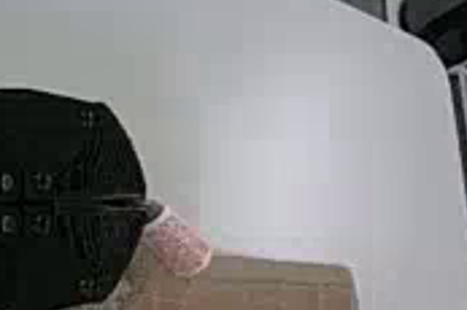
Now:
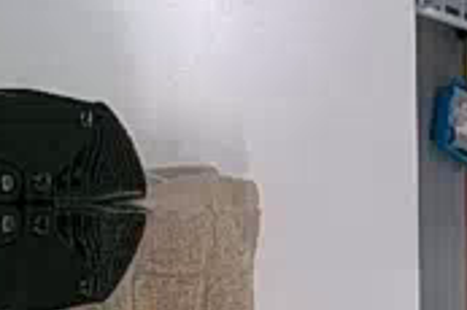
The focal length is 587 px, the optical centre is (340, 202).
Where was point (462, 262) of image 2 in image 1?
out of view
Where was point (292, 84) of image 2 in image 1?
[380, 233]
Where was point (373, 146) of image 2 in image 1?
[440, 279]
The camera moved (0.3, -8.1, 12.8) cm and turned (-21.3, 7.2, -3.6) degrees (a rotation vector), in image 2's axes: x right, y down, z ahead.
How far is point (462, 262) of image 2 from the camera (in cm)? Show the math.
Match in image 1: out of view, so can't triangulate
Depth ≈ 210.3 cm
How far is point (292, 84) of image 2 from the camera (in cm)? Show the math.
Match in image 1: (380, 233)
Lens distortion: small
Without the rotation = (380, 233) rotated by (21.3, -7.2, 3.6) degrees = (311, 8)
Parallax in y = 8 - 84 = -76 px
Pixels from centre = 8 - 202 = -194 px
Depth = (focal length × move down - pixels from centre × move ahead) / parallax = (587 × (-8.1) - (-194) × 12.8) / (-76) = (-4754.7 - (-2483.2)) / (-76) = -2271.5 / (-76) = 29.9 cm
